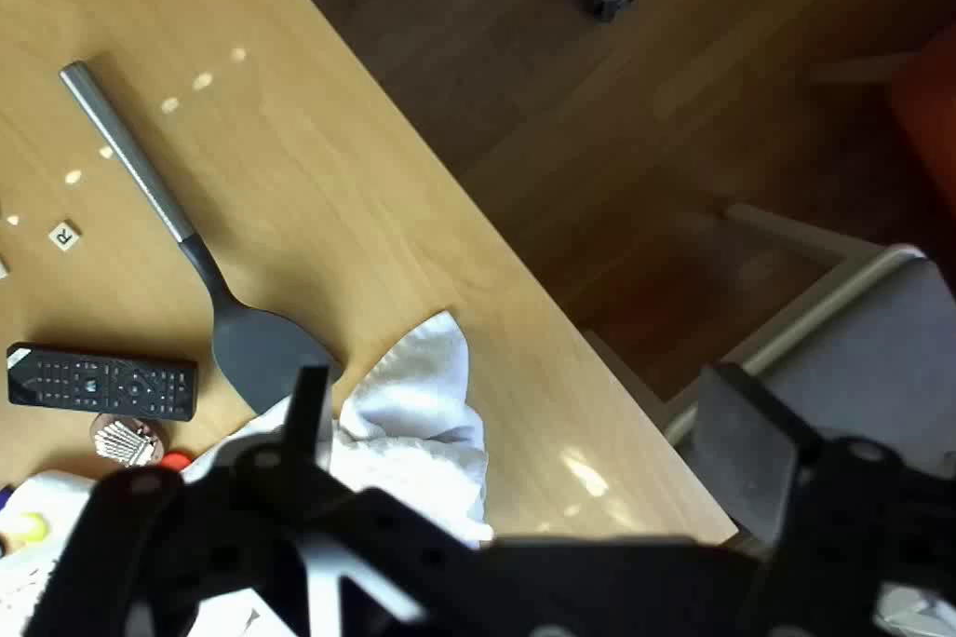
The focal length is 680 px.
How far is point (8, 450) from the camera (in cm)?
64.2
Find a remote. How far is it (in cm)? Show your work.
Position in the image: (60, 379)
Edges: (7, 371), (196, 392)
Size in the image = √((196 − 7)² + (392 − 371)²) = 190 px
Real size ≈ 16.0 cm
Depth = focal length × real size ÷ size in the image = 680 × 16.0 ÷ 190 = 57.3 cm
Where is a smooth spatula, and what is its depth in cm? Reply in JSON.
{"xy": [262, 346], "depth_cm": 58.9}
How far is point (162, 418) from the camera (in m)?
0.608
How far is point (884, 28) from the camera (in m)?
1.303
